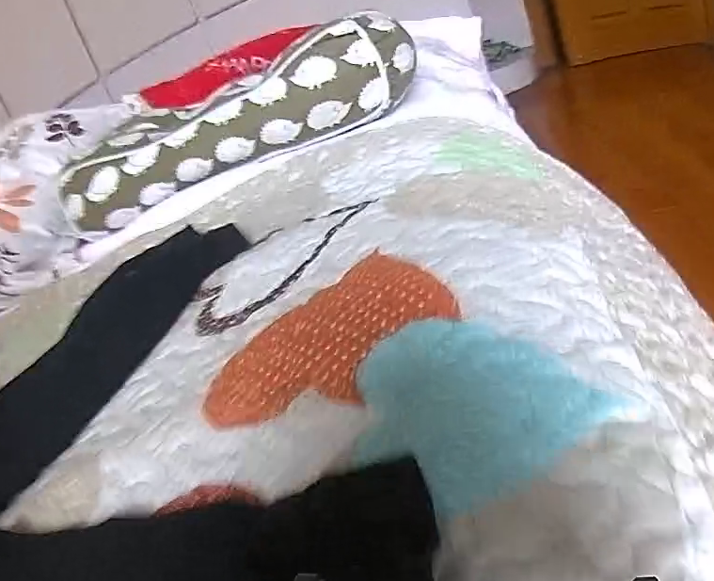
- How big is the depth gap between the spot at column 119, row 497 and the spot at column 483, row 420?
- About 4.2 centimetres.
- Distance between the spot at column 198, row 244 and the spot at column 686, row 42 please
- About 287.8 centimetres.
- Quick one: the spot at column 686, row 42 or the spot at column 82, row 148, which is farther out from the camera?
- The spot at column 686, row 42.
- Tell me how far it is between the spot at column 119, row 497 and the spot at column 659, row 27.
- About 294.8 centimetres.
- If I'm looking through this camera, how far away is the spot at column 198, row 244?
- About 39.7 centimetres.
